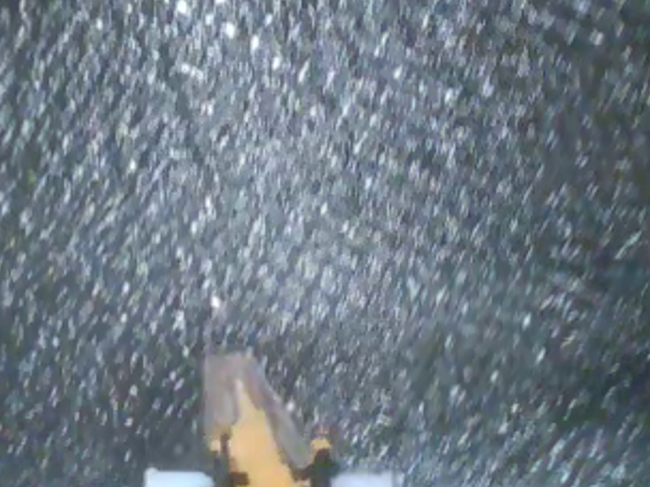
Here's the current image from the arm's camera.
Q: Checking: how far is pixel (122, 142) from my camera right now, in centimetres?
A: 41.4
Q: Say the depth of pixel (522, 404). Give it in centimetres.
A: 39.3
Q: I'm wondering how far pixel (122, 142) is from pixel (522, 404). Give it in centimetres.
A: 14.9
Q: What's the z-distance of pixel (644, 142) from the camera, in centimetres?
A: 41.2
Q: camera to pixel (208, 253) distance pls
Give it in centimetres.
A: 40.6
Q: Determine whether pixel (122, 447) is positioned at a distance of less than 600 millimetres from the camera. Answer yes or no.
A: yes
